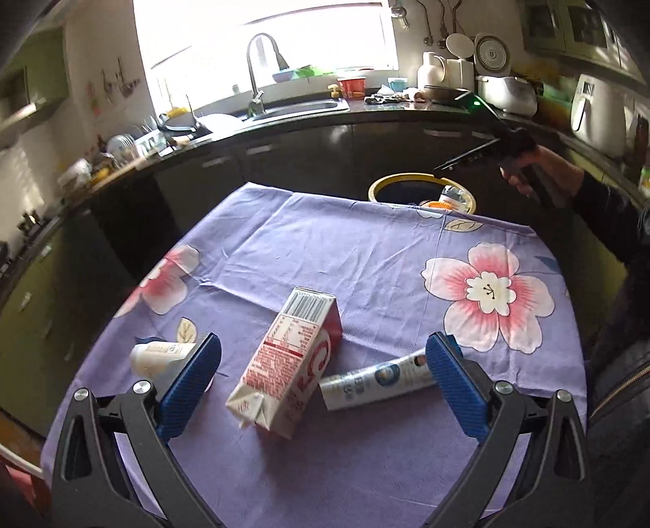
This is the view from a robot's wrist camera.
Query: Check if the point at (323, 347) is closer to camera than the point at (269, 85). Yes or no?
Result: Yes
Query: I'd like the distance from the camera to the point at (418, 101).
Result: About 31.3 inches
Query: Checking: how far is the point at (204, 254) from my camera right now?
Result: About 13.4 inches
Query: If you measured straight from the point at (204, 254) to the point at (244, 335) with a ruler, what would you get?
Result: About 6.5 inches
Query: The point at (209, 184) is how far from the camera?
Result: About 33.6 inches
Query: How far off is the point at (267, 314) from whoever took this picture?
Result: About 10.1 inches
